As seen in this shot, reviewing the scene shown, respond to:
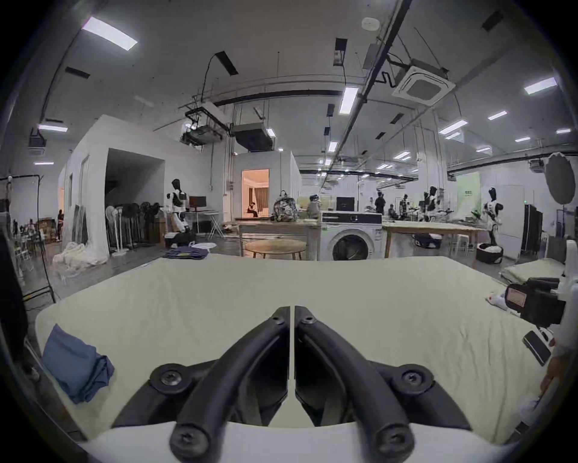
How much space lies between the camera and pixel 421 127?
4655 millimetres

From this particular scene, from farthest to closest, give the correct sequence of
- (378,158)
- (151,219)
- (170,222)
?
(378,158), (170,222), (151,219)

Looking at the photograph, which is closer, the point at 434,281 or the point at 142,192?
the point at 434,281

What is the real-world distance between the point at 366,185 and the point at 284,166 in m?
4.28

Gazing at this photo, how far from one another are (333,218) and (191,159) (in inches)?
225.97

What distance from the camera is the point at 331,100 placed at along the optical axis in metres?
5.41

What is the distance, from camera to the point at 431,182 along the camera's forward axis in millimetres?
4868

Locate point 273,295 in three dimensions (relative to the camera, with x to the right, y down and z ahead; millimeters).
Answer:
(-59, 237, 604)

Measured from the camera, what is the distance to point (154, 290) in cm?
51.5

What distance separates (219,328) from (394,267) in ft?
3.00

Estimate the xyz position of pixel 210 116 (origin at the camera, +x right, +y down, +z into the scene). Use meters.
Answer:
(-2.247, -3.295, 3.856)

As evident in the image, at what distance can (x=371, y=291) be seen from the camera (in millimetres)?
616

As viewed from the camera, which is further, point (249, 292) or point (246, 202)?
point (246, 202)

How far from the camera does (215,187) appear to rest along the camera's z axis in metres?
5.86

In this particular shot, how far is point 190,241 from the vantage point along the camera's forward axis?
341.1 centimetres

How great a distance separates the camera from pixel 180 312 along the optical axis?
0.43 metres

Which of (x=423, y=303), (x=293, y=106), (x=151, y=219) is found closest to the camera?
(x=423, y=303)

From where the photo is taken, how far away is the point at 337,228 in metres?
1.51

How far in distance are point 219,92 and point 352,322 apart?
626.0cm

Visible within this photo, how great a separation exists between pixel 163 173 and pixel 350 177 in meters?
7.93

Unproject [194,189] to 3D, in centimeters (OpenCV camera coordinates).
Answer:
(-332.5, -149.4, 531.7)

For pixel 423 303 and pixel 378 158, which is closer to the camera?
pixel 423 303

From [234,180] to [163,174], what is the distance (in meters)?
3.01
